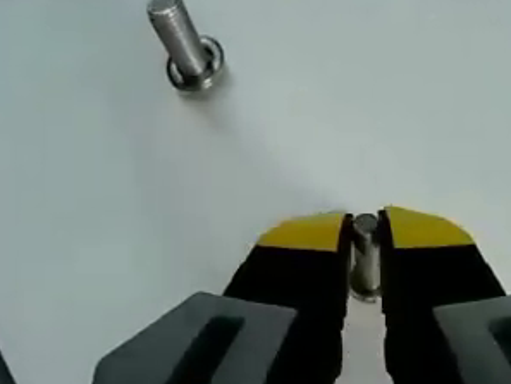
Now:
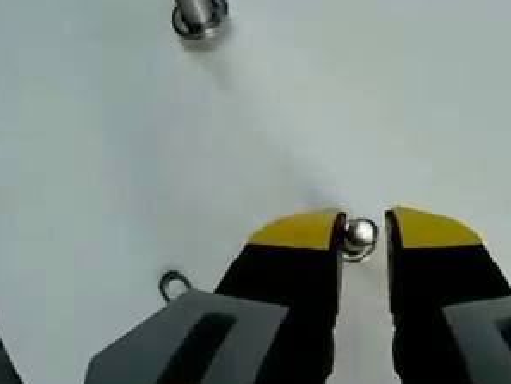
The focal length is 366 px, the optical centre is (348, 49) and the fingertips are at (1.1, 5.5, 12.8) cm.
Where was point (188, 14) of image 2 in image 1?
[182, 65]
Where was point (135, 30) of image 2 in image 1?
[128, 76]
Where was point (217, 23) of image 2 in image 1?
[213, 72]
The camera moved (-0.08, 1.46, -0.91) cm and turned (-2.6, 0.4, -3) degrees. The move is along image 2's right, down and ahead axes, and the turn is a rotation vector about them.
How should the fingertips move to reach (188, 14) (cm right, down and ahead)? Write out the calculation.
In image 1: (182, 65)
Lens distortion: too large to triangulate
Depth by eye ~ 19.0 cm
Right of the camera ~ -8.9 cm
Down from the camera ~ -1.9 cm
From the fingertips = (right, down, depth) - fingertips = (-8.9, -1.9, 19.0) - (1.1, 5.5, 12.8) = (-10.0, -7.4, 6.2) cm
Between the fingers? no
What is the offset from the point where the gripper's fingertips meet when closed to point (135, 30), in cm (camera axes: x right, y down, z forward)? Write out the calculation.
In image 1: (128, 76)
Lens distortion: too large to triangulate
Depth by eye ~ 21.3 cm
Right of the camera ~ -14.2 cm
Down from the camera ~ -1.3 cm
From the fingertips = (right, down, depth) - fingertips = (-14.2, -1.3, 21.3) - (1.1, 5.5, 12.8) = (-15.3, -6.8, 8.5) cm
Between the fingers? no
